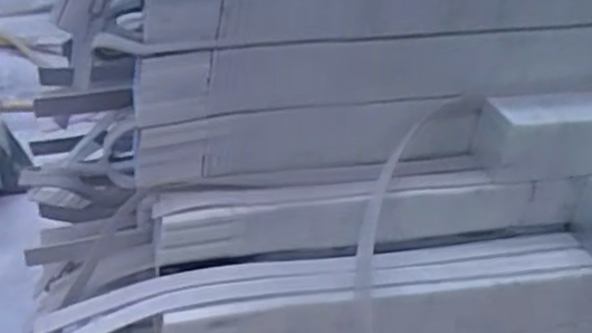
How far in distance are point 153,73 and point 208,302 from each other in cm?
34.4

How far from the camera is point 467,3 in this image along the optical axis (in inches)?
45.12

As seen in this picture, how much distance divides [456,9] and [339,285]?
17.67 inches

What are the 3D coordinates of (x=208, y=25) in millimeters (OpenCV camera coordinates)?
(-126, -203, 1099)

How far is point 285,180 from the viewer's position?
121.7 cm

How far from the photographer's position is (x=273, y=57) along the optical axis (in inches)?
45.42

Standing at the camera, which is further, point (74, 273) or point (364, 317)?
point (74, 273)

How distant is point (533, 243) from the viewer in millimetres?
1218

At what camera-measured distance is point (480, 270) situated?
45.87 inches

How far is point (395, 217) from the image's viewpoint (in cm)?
118.4

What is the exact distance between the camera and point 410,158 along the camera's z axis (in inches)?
49.08

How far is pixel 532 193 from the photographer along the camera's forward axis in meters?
1.208

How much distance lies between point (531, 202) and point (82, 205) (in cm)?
75.3

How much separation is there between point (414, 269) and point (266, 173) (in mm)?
273

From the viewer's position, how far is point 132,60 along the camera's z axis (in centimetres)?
113.8

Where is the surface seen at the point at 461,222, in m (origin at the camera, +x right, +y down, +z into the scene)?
(0.263, 0.089, 1.215)

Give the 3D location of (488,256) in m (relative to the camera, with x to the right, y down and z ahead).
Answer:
(0.303, 0.141, 1.206)

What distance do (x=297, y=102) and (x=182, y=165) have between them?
0.205 metres

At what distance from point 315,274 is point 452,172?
278 mm
